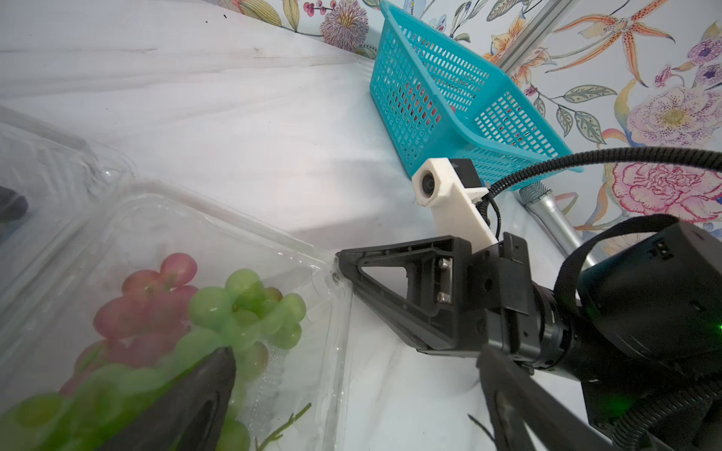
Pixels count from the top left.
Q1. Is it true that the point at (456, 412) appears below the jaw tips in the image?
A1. yes

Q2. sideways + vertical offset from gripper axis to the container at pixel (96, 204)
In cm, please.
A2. left by 16.9 cm / up by 2.3 cm

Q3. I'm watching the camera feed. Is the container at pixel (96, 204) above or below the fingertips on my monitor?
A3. above

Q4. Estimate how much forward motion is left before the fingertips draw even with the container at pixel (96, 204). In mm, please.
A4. ~87 mm

